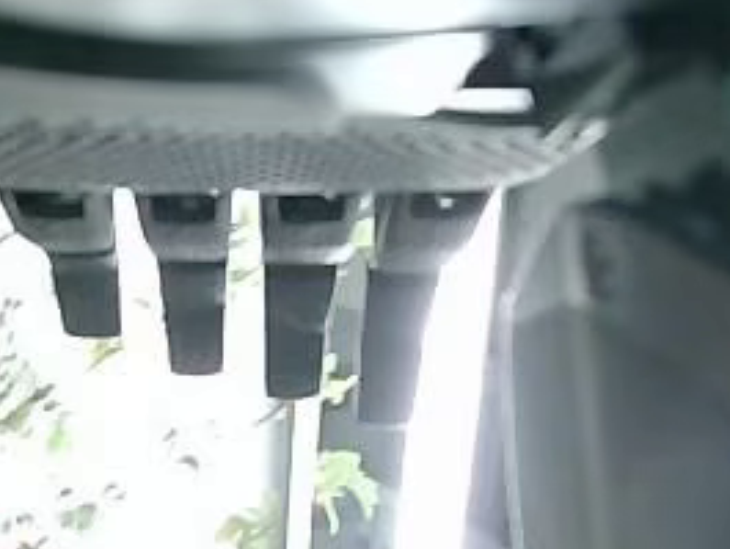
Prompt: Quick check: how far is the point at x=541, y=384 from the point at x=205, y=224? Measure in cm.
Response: 7.4

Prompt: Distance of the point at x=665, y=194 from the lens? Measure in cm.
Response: 7.6

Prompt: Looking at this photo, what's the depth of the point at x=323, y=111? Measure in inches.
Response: 2.7

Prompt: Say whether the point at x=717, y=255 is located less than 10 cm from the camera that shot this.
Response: yes

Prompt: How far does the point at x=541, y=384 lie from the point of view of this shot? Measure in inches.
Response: 3.5

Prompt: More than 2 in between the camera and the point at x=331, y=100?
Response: yes

